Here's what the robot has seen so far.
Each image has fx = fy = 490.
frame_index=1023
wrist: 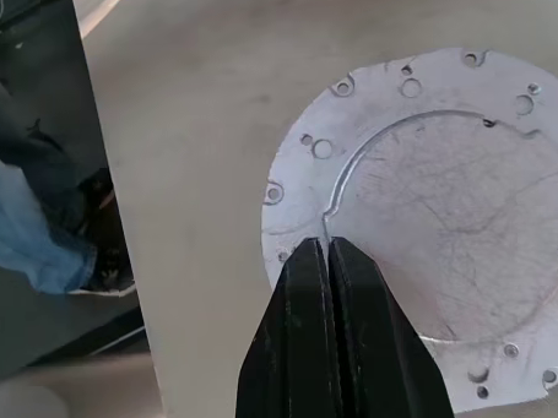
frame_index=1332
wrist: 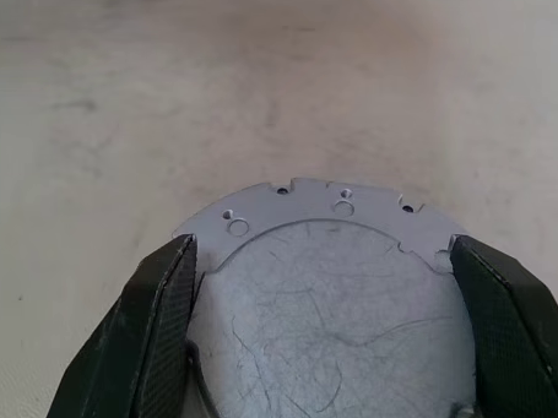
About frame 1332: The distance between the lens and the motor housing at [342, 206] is 11.6 cm.
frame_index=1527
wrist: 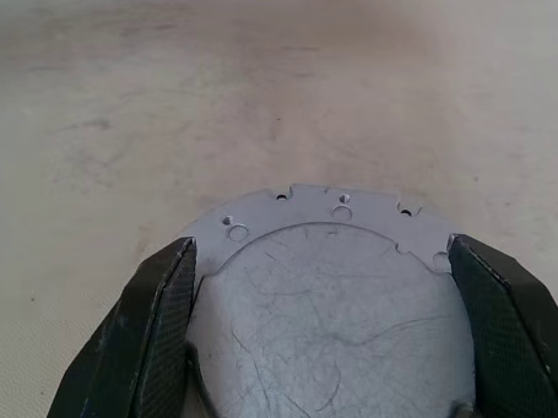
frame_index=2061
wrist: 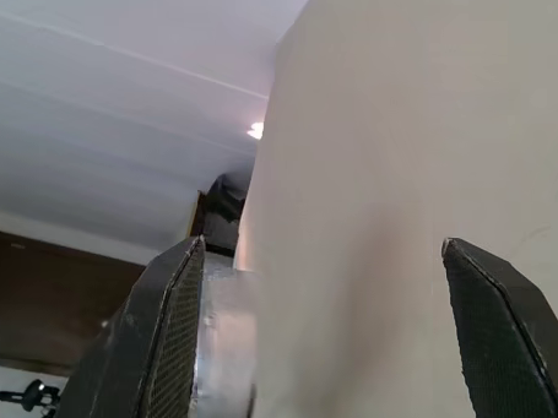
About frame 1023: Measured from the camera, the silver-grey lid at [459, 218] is 10.8 cm away.
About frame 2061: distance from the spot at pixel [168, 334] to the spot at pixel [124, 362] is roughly 0.8 cm
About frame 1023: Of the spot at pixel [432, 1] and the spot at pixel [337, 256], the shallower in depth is the spot at pixel [337, 256].
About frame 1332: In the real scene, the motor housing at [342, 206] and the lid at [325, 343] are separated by 3.5 cm, point to point.
